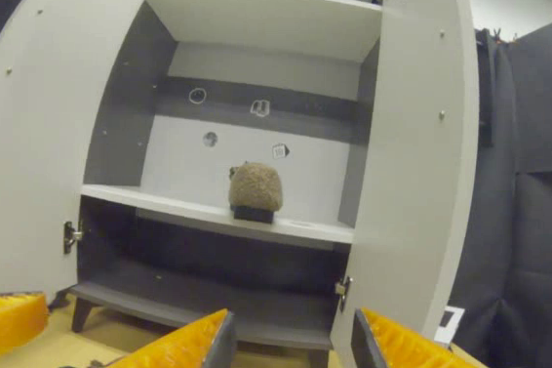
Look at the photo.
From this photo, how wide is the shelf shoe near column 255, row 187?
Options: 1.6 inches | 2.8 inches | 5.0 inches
2.8 inches
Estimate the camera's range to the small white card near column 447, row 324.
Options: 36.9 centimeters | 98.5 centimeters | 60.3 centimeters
60.3 centimeters
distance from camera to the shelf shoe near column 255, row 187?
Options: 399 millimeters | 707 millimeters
399 millimeters
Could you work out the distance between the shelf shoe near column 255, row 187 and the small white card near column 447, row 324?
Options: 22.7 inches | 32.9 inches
22.7 inches
